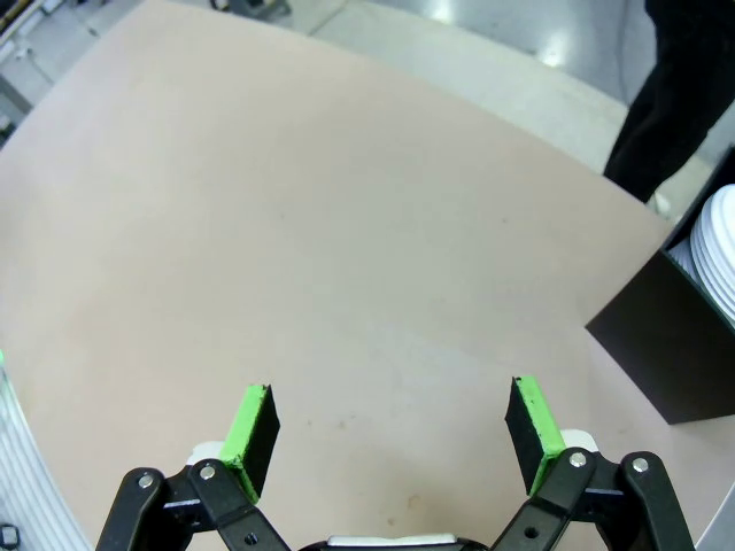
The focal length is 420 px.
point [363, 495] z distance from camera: 28.5 centimeters
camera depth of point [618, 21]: 154.5 centimeters
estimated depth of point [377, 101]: 40.9 centimeters
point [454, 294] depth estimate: 32.4 centimeters
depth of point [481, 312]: 31.5 centimeters
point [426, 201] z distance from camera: 35.7 centimeters
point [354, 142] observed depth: 39.5 centimeters
